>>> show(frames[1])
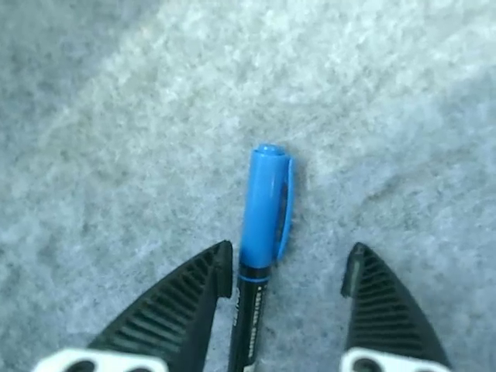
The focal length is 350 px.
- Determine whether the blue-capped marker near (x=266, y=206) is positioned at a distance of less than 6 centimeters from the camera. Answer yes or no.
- No
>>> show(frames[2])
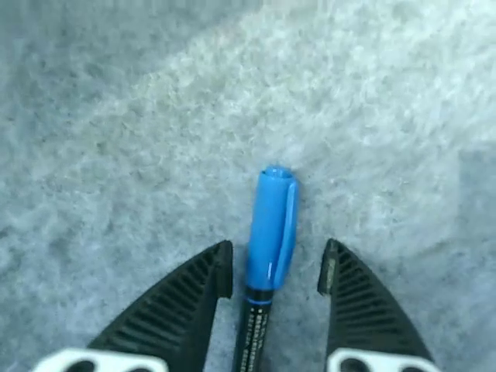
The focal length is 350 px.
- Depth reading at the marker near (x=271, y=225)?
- ~11.4 centimeters
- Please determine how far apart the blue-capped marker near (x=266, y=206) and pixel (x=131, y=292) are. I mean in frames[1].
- ~7.1 centimeters
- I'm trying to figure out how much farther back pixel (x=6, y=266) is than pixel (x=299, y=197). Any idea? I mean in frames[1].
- ~3.1 centimeters
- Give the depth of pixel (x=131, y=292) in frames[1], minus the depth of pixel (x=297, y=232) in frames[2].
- 2.2 centimeters
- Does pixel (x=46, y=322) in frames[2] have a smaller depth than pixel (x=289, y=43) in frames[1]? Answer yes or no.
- No
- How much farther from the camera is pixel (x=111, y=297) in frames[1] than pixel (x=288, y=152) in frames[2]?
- 2.9 centimeters
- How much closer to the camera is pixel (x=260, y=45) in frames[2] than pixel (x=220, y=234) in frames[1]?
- 2.0 centimeters
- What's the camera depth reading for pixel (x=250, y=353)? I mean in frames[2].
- ~12.5 centimeters
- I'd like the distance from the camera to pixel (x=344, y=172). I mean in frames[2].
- ~11.4 centimeters
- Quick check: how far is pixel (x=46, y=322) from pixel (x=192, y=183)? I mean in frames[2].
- ~8.8 centimeters
